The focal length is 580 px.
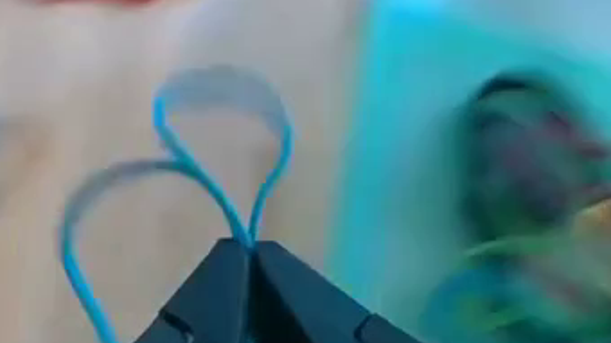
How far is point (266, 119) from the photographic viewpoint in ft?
0.905

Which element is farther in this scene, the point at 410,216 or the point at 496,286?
the point at 410,216

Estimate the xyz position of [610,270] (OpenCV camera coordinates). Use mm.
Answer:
(123, 41, 264)

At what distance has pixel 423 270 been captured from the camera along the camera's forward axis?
25.6cm

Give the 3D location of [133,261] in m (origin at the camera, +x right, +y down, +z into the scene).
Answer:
(-0.067, 0.035, 0.220)

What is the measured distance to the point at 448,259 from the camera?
26.3 centimetres

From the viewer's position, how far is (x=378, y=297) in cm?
24.3

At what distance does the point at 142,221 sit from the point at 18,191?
0.051m

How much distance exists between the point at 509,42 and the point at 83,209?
0.842 ft

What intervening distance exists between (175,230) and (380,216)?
90mm

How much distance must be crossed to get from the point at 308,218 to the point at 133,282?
7.9 cm

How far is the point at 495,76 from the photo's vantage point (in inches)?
13.23

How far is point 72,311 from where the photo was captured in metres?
0.202

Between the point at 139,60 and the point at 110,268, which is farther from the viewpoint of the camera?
the point at 139,60

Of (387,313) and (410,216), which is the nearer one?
(387,313)

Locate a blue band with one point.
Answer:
(218, 123)

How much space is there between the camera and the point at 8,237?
0.209 metres

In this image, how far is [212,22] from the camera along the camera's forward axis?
0.300 m
